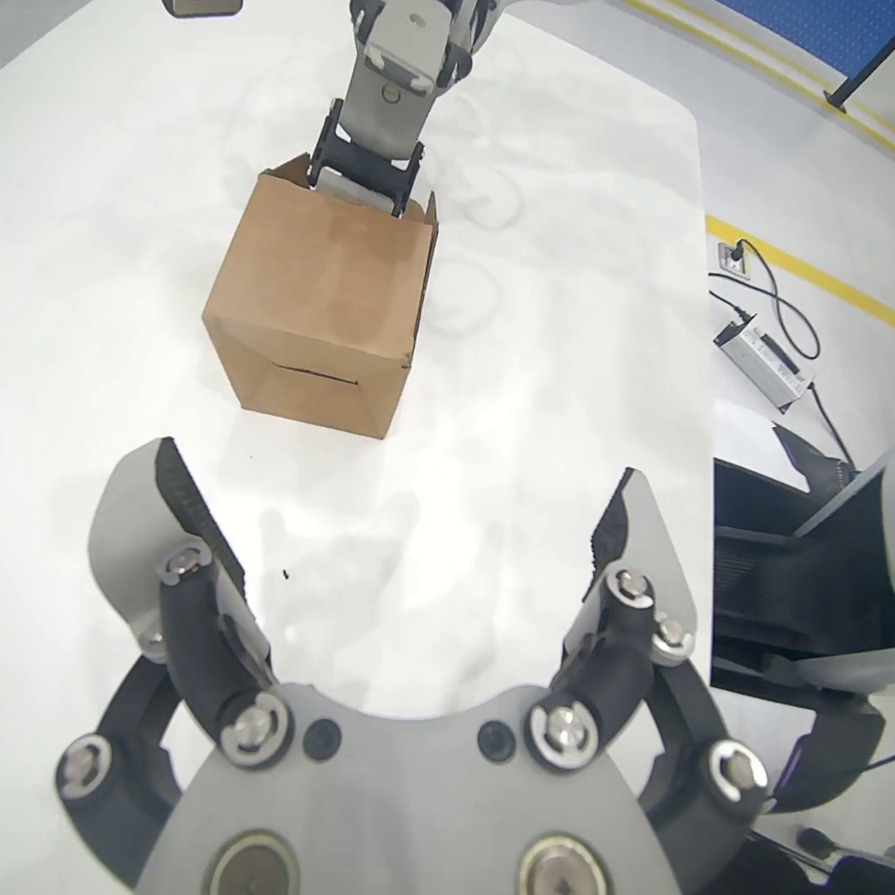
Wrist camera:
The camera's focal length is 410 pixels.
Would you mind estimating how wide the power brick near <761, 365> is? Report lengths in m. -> I'd say 0.128 metres.
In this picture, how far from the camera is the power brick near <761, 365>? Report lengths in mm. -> 1144 millimetres.
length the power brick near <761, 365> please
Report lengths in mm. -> I'd put the power brick near <761, 365> at 291 millimetres.
